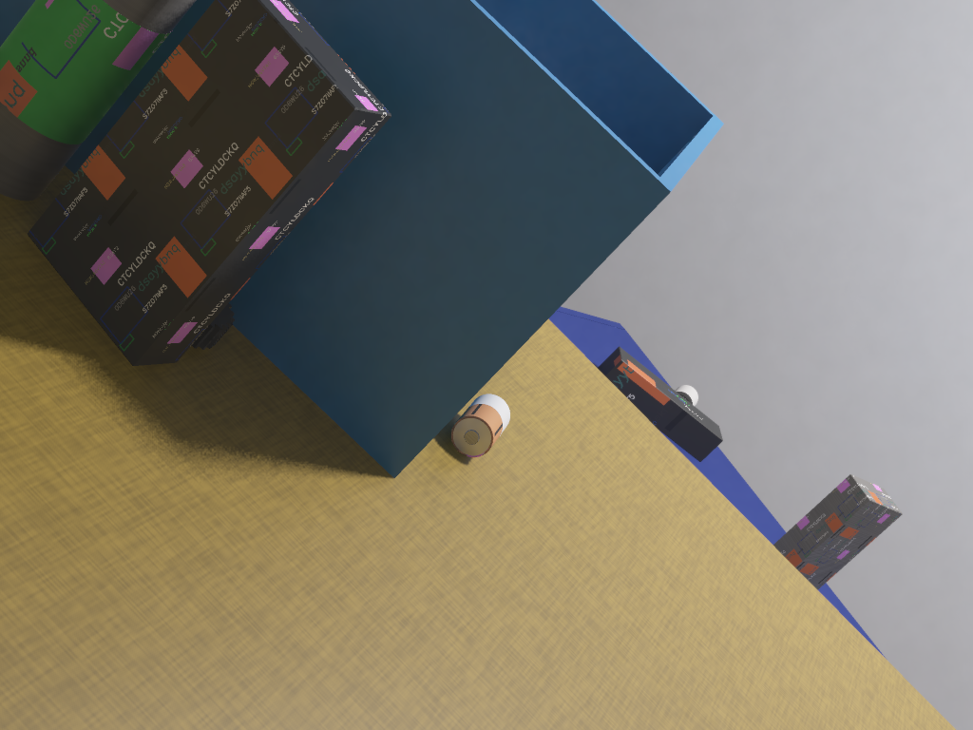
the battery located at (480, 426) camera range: 104cm
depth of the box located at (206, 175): 82cm
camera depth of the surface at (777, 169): 383cm
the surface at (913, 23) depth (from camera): 370cm
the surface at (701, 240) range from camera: 391cm
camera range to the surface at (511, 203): 90cm
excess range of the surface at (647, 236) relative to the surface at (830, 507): 197cm
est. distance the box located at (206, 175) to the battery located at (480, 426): 28cm
